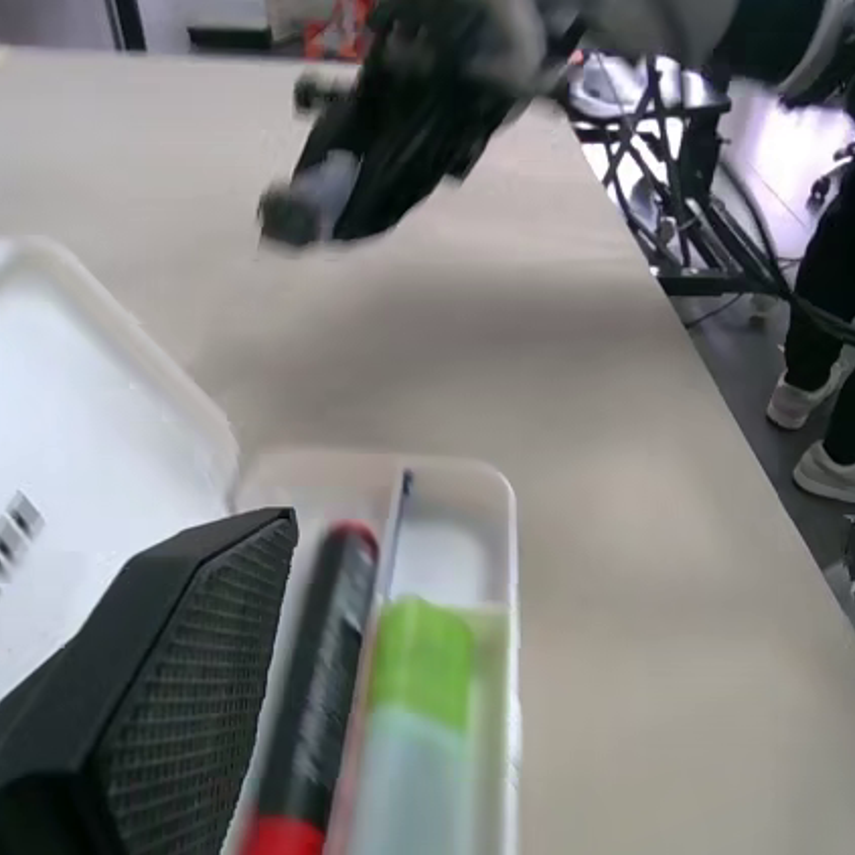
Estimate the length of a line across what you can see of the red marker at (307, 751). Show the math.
True span: about 1.7 cm
Opposite edges: (272, 744), (341, 758)
Apparent span = sqrt((341 - 272)^2 + (758 - 744)^2) = 70 px
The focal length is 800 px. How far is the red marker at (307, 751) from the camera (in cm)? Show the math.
Depth = focal length * true span / apparent span = 800 * 1.7 / 70 = 19.4 cm
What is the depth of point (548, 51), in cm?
27.8
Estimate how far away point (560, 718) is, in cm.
20.9
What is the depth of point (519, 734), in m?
0.204
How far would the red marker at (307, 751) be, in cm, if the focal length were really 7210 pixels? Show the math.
Depth = focal length * true span / apparent span = 7210 * 1.7 / 70 = 175.1 cm
